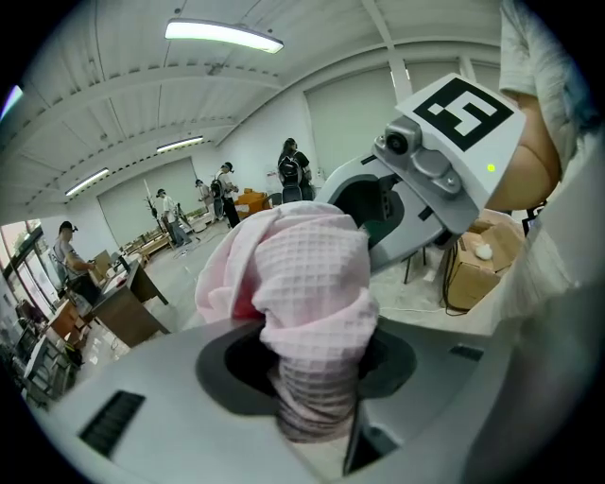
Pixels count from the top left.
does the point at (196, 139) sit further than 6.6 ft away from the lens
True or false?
True
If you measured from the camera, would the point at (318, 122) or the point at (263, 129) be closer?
The point at (318, 122)
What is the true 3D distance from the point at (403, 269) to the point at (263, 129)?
About 13.0 ft
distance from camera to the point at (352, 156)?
About 7.2 ft
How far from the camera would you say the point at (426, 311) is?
About 2.9 ft
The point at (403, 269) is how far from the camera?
About 4.5 ft
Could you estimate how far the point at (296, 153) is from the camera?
About 4.9 ft
